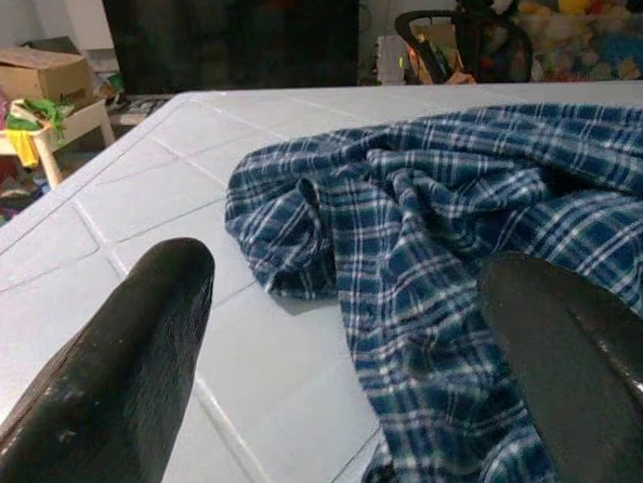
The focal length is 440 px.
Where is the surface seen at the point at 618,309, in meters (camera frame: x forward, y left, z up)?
(0.069, -0.047, -0.011)

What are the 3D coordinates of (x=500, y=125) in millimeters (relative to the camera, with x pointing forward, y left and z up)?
(306, -125, 81)

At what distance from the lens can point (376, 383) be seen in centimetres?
18.0

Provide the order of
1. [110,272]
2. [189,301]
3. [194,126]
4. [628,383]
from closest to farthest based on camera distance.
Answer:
[628,383]
[189,301]
[110,272]
[194,126]

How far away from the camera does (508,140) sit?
0.259 metres

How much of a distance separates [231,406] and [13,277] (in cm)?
18.6

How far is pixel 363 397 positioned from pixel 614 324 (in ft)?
0.482

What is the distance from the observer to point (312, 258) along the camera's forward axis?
0.250 metres

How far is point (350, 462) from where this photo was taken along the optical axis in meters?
0.171

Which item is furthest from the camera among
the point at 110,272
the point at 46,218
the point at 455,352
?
the point at 46,218

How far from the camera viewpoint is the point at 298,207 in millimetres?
264

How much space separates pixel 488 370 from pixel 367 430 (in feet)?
0.182

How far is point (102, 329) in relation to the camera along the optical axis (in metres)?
0.065

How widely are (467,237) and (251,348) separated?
12.7 cm

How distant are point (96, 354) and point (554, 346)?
7.2cm

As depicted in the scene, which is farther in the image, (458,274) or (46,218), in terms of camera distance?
(46,218)

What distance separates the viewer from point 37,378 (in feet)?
0.199

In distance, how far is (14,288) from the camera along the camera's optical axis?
0.271m

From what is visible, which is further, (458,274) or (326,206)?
(326,206)

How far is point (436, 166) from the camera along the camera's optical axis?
264 millimetres

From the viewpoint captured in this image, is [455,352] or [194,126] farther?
[194,126]

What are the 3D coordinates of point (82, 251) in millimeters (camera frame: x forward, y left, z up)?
(306, 165, -7)

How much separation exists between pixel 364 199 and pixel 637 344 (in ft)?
0.636
